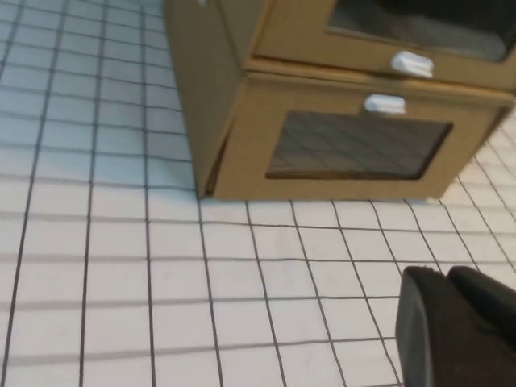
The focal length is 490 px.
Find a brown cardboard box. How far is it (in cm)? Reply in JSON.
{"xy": [240, 113], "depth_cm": 38.6}
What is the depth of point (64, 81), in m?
0.521
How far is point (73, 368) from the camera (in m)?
0.337
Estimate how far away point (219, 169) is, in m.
0.431
